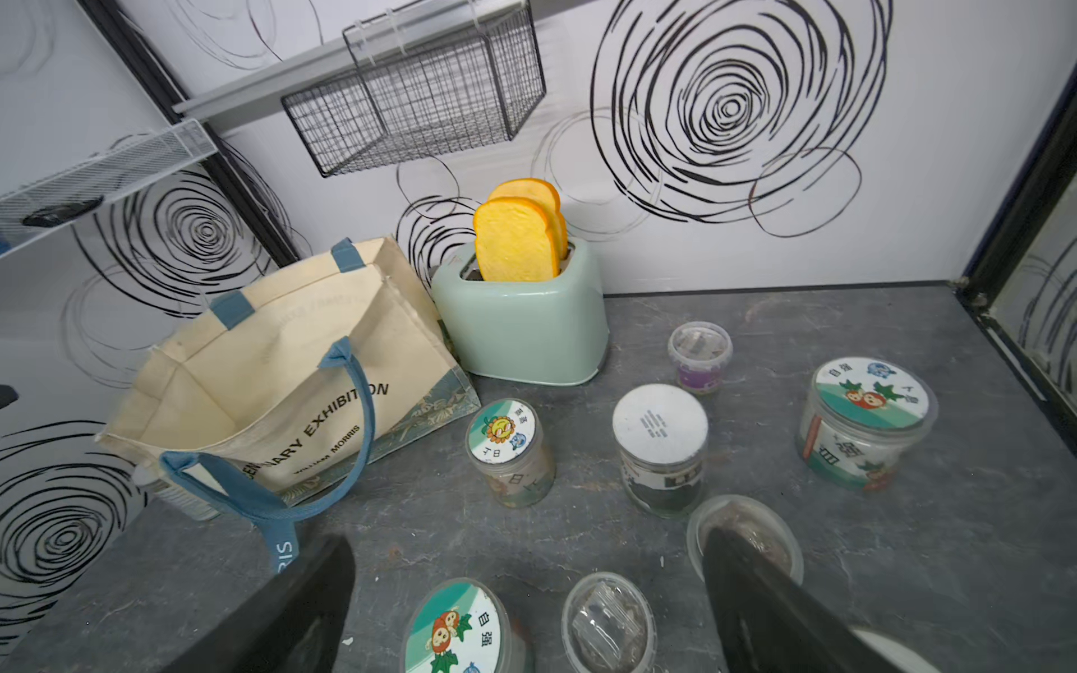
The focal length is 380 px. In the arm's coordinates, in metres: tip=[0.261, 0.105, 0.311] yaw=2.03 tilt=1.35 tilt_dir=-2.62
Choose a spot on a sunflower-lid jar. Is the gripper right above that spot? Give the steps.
Sunflower-lid jar: pixel (505, 448)
Going straight down, the gripper lands: below the image
Error right in the image ≈ -0.086 m
Error up in the image ≈ 0.187 m
Image right, in the arm's axes = (cos(yaw), sin(yaw)) = (cos(2.03), sin(2.03)) = (-0.443, 0.896)
Image up, in the arm's axes = (-sin(yaw), cos(yaw)) = (-0.896, -0.443)
Move = error right × image right + error up × image up = -0.086 × (-0.443, 0.896) + 0.187 × (-0.896, -0.443) = (-0.129, -0.160) m
New position = tip + move = (0.261, 0.105) + (-0.129, -0.160) = (0.132, -0.055) m
Distance to move = √((-0.129)² + (-0.160)²) = 0.206 m
Lined up (within 0.02 m)? 0.206 ≥ 0.02, so no
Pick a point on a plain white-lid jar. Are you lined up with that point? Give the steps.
Plain white-lid jar: pixel (659, 448)
Going straight down, the gripper lands: below the image
Error right in the image ≈ 0.061 m
Error up in the image ≈ 0.155 m
Image right, in the arm's axes = (cos(yaw), sin(yaw)) = (cos(2.03), sin(2.03)) = (-0.443, 0.896)
Image up, in the arm's axes = (-sin(yaw), cos(yaw)) = (-0.896, -0.443)
Move = error right × image right + error up × image up = 0.061 × (-0.443, 0.896) + 0.155 × (-0.896, -0.443) = (-0.166, -0.014) m
New position = tip + move = (0.261, 0.105) + (-0.166, -0.014) = (0.095, 0.091) m
Distance to move = √((-0.166)² + (-0.014)²) = 0.167 m
Lined up (within 0.02 m)? 0.167 ≥ 0.02, so no
